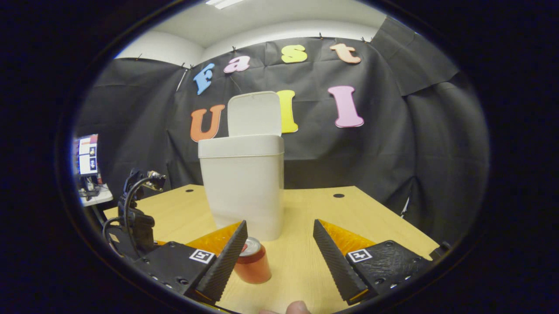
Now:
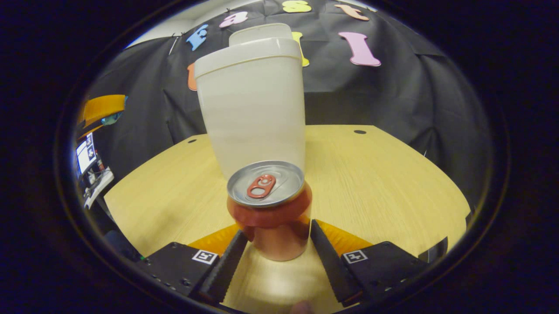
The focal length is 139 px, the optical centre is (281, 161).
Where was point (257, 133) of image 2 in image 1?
[244, 211]
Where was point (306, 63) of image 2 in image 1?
[296, 128]
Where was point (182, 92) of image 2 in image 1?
[184, 139]
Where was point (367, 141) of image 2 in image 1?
[343, 205]
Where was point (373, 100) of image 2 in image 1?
[354, 162]
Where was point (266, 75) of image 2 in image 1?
[251, 171]
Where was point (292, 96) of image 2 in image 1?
[270, 187]
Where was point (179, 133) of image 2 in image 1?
[177, 178]
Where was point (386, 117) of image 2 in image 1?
[367, 175]
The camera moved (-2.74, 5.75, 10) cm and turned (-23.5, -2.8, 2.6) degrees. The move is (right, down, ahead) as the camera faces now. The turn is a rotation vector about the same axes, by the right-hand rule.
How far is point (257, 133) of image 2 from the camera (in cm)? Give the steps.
Match in image 1: (244, 211)
Lens distortion: too large to triangulate
Depth ≈ 22.5 cm
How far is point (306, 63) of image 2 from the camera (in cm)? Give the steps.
Match in image 1: (296, 128)
Lens distortion: too large to triangulate
Depth ≈ 51.2 cm
